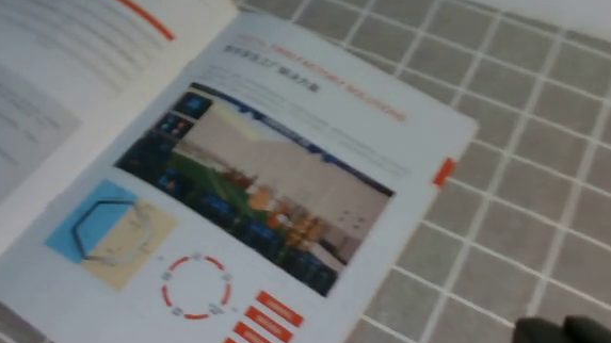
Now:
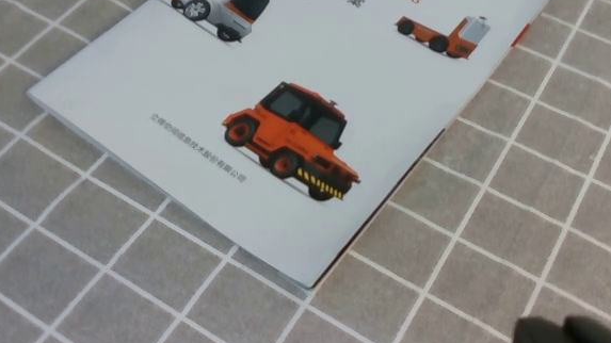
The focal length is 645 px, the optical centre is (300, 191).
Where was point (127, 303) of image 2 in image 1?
out of view
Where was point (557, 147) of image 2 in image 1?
[491, 294]
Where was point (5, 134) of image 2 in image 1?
out of view
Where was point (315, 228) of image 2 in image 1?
out of view
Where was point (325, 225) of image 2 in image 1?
out of view
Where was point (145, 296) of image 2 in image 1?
out of view
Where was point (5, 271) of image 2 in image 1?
out of view
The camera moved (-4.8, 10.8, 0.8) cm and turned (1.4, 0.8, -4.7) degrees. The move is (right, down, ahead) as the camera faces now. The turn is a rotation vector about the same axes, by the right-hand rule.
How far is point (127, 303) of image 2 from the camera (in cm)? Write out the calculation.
Same point in image 1: out of view, so can't triangulate
Estimated depth: about 32.3 cm
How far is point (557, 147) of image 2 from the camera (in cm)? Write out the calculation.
Same point in image 1: (491, 294)
Lens distortion: small
With the camera's turn undone = (491, 294) rotated by (-1.4, -0.8, 4.7) degrees = (472, 325)
Disparity in y = 325 - 147 = 178 px
Pixels from centre = 325 - 191 = 134 px
Depth = (focal length * move down - pixels from centre * move ahead) / disparity = (645 * 10.8 - 134 * 0.8) / 178 = (6966 - 107.2) / 178 = 6858.8 / 178 = 38.5 cm
